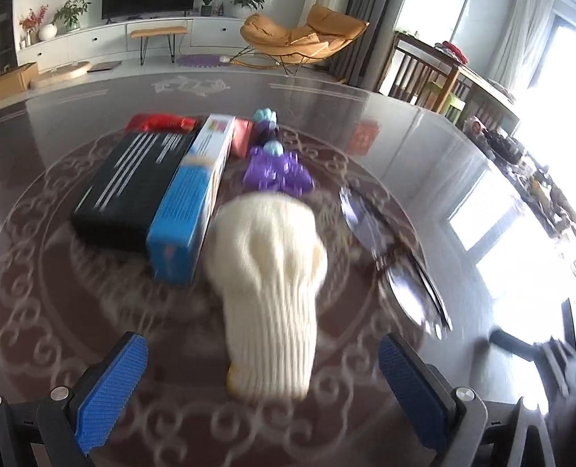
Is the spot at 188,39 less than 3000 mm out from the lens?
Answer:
Yes.
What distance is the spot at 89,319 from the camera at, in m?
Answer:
0.121 m.
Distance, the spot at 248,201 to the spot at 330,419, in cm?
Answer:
12.2 cm.
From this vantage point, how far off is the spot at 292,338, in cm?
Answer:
11.3 cm.
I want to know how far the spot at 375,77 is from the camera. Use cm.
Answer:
223.3 cm.
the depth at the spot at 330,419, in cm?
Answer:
12.2 cm.
